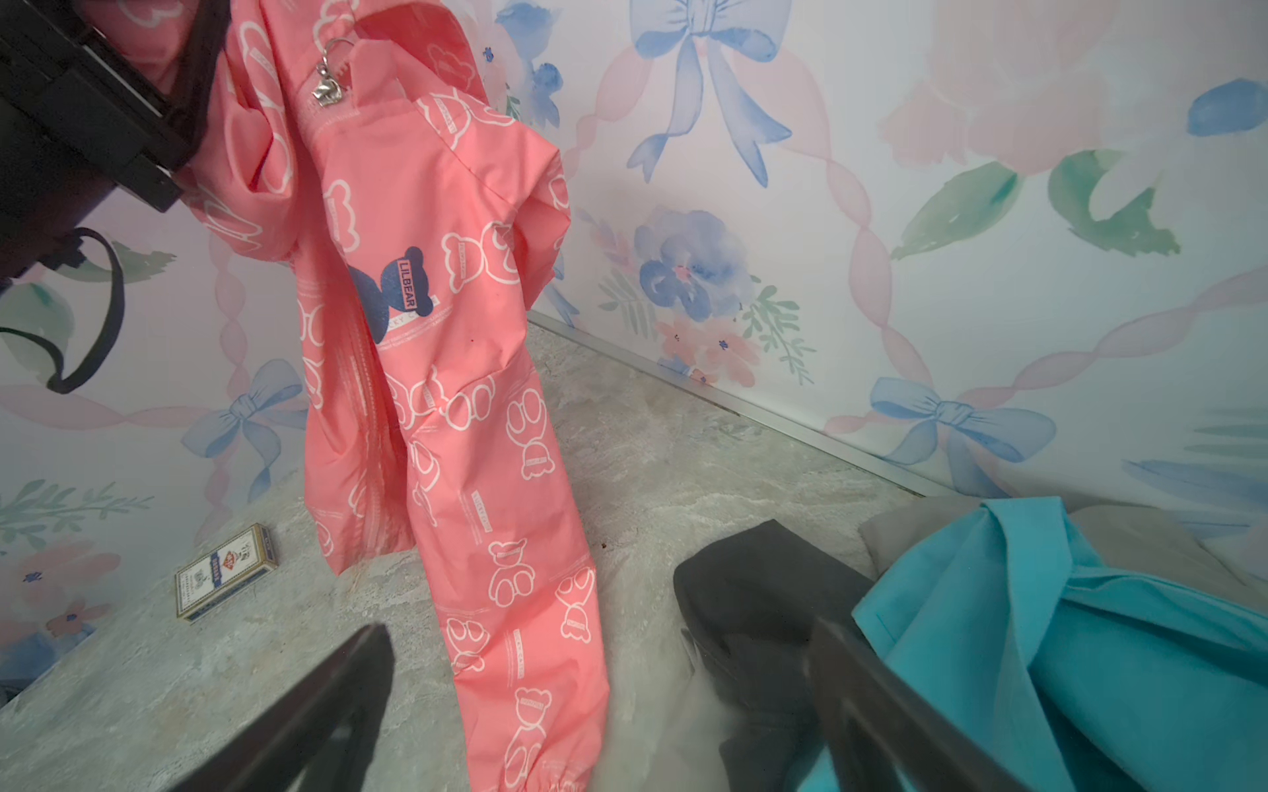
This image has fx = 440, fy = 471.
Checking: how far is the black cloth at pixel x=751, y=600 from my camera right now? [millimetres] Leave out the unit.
380

